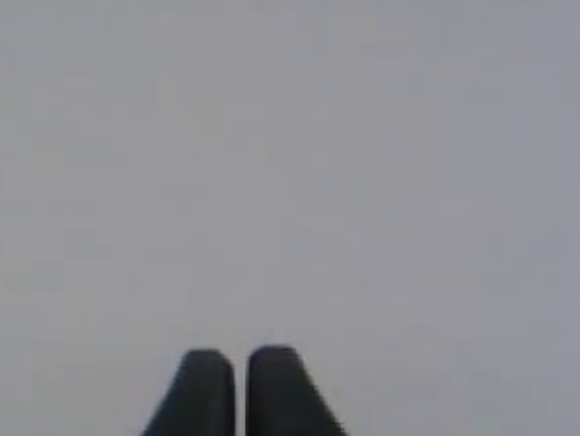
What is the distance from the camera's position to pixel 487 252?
629 mm

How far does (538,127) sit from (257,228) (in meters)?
0.20

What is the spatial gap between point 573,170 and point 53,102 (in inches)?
13.84

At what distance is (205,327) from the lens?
2.267 ft

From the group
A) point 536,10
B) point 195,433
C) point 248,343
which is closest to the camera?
point 195,433

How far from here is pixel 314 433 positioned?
9.6 centimetres

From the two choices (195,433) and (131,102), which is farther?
(131,102)

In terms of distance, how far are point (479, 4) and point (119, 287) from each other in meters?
0.32

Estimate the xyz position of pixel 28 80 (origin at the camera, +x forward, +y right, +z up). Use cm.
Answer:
(66.8, -18.5, 9.7)

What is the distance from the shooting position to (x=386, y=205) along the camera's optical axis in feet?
2.08

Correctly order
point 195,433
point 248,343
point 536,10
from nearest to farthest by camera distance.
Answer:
point 195,433 → point 536,10 → point 248,343

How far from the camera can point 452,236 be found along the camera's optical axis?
24.84 inches

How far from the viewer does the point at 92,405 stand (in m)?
0.73

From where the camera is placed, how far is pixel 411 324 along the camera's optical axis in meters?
0.66

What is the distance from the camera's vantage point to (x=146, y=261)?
27.02 inches

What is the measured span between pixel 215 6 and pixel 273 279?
191 mm

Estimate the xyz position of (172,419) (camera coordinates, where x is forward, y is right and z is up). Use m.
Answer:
(0.097, -0.012, -0.020)

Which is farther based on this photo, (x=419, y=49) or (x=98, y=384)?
(x=98, y=384)

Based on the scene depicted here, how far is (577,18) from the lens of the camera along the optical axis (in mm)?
571

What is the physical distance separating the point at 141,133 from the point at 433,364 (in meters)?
0.25

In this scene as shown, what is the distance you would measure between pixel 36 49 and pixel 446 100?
28.5 cm

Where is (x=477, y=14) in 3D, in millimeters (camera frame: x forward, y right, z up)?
(583, 114, 124)

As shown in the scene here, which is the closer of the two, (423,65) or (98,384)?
(423,65)
